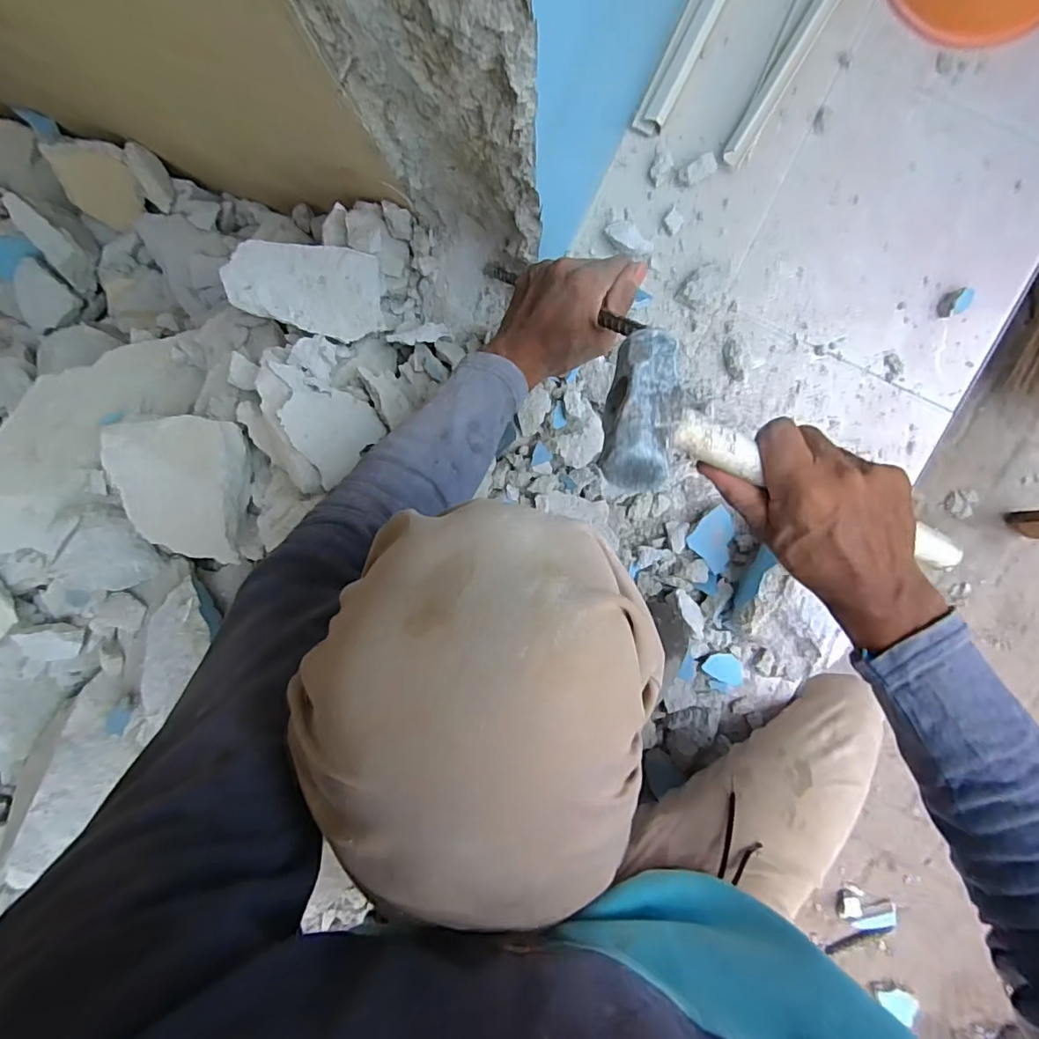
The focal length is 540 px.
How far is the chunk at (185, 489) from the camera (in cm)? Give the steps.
Endpoints: (100, 462), (250, 462)
Actual size ≈ 15.9 cm
Size in pixels = 250 − 100 = 150 px
Distance = focal length × actual size ÷ size in pixels = 540 × 15.9 ÷ 150 = 57.2 cm
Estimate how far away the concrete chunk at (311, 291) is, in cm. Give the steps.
Endpoints: (221, 281), (381, 295)
Actual size ≈ 16.8 cm
Size in pixels = √((381 − 221)² + (295 − 281)²) = 161 px
Distance = focal length × actual size ÷ size in pixels = 540 × 16.8 ÷ 161 = 56.3 cm
